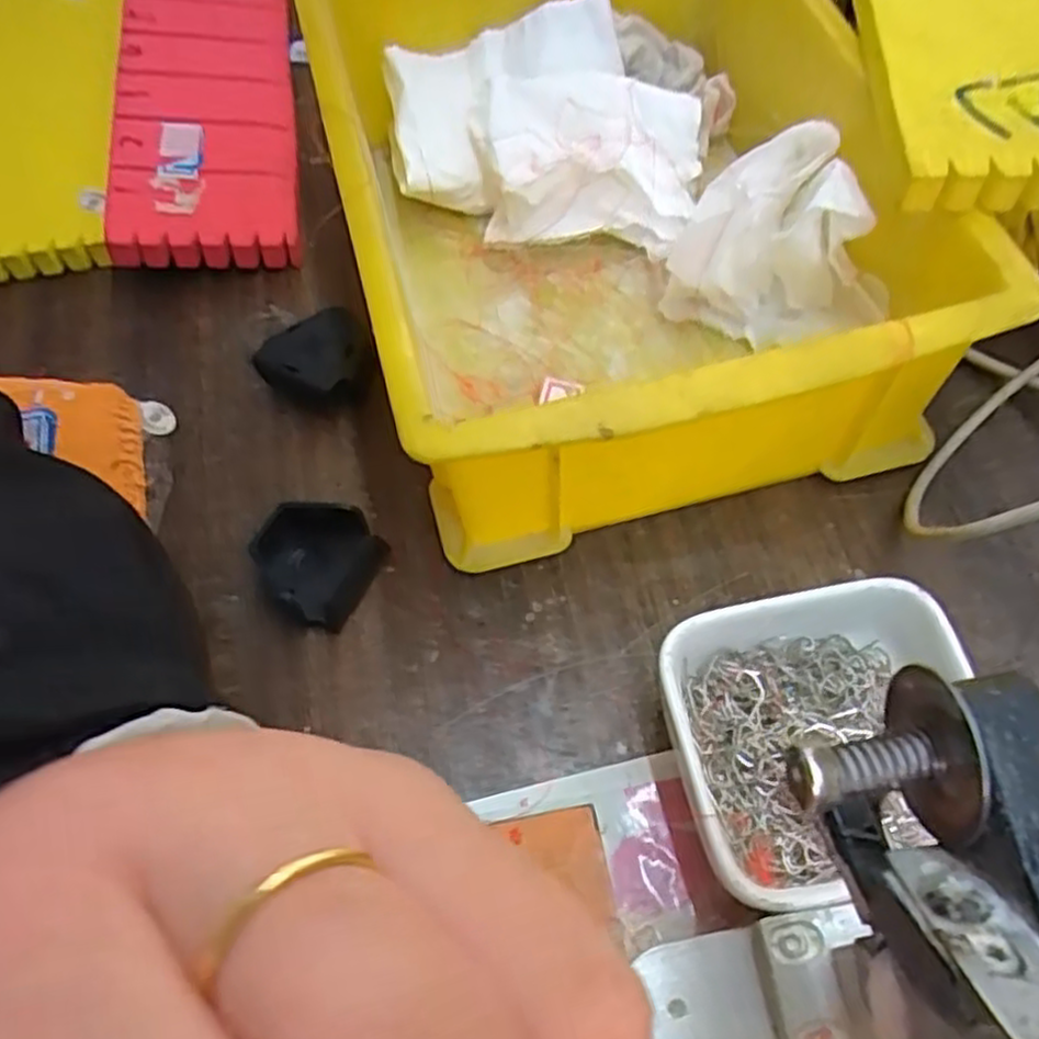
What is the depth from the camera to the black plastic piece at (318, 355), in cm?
29.9
